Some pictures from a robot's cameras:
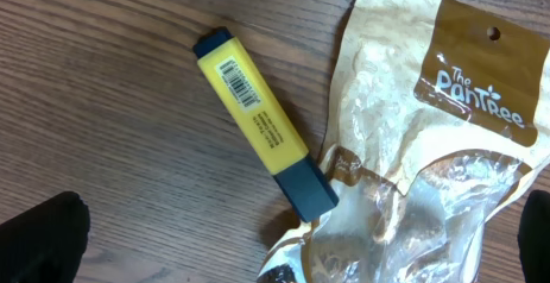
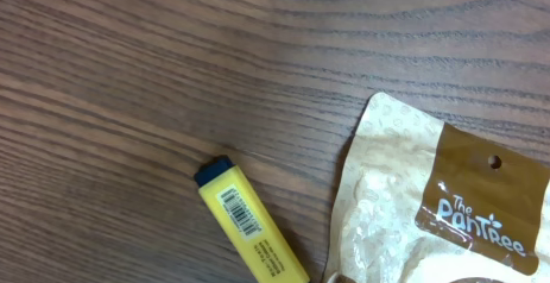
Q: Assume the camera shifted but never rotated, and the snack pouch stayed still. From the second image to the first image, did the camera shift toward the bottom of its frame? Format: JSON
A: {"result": "yes"}
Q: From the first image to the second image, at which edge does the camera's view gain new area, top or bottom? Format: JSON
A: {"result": "top"}
